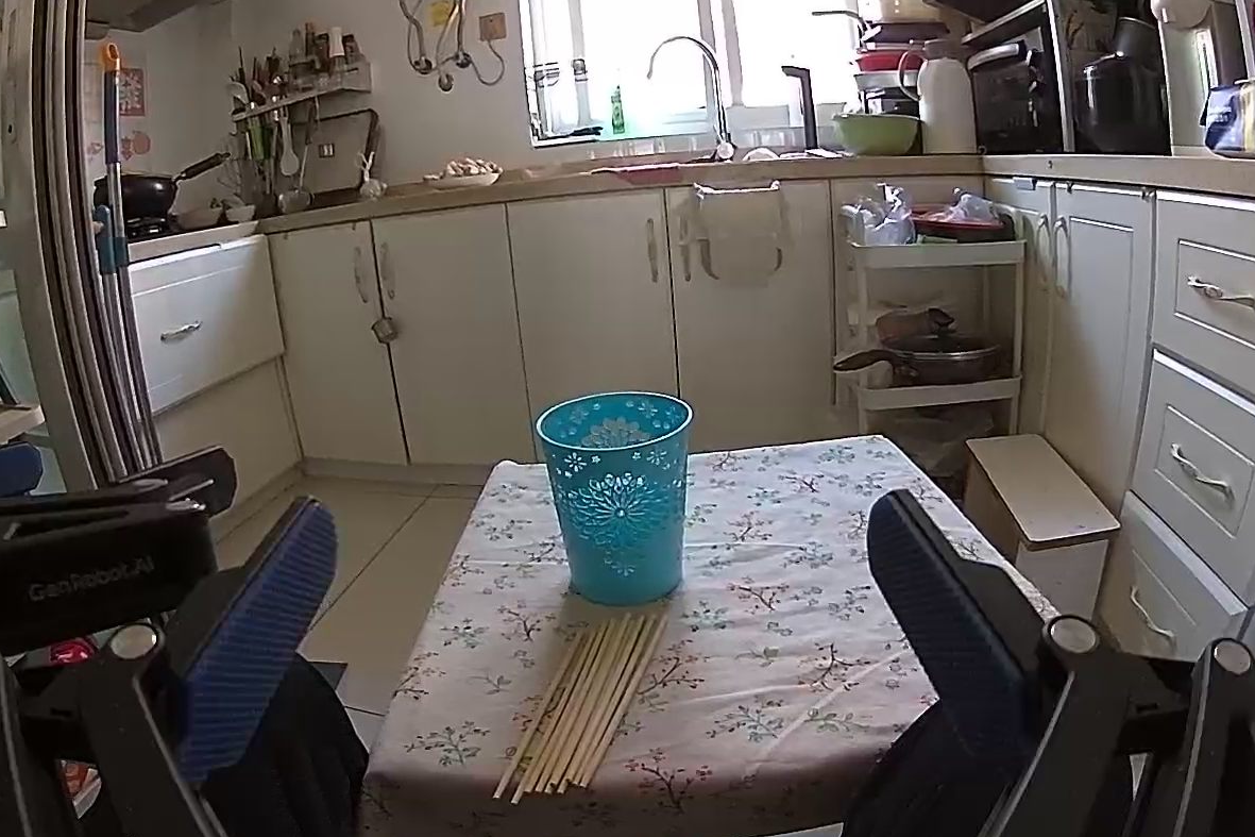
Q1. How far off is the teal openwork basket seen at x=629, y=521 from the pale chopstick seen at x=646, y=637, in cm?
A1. 9.7

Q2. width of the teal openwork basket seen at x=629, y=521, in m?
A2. 0.108

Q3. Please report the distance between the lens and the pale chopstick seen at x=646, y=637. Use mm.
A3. 479

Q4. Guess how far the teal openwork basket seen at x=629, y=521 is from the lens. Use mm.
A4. 502

